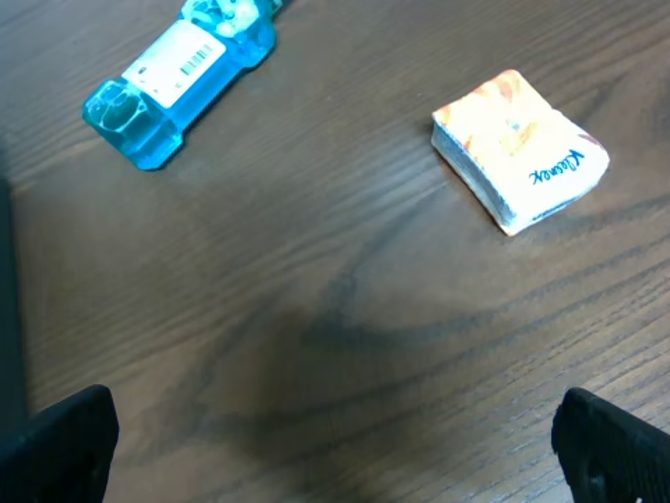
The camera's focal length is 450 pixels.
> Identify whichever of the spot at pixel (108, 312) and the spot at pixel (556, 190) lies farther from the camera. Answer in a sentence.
Comparing the spot at pixel (556, 190) and the spot at pixel (108, 312), the more distant object is the spot at pixel (108, 312).
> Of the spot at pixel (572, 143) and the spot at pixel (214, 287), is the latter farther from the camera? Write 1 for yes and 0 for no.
1
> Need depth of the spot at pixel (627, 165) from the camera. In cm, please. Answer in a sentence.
Judging by eye, the spot at pixel (627, 165) is 22.7cm from the camera.
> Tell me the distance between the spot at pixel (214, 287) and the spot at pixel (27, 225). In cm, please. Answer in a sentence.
A string stretched from the spot at pixel (214, 287) to the spot at pixel (27, 225) would measure 15.8cm.
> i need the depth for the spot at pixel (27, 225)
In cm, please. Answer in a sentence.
The depth of the spot at pixel (27, 225) is 30.8cm.
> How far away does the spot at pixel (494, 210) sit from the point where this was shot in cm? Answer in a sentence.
In camera coordinates, the spot at pixel (494, 210) has a depth of 22.2cm.
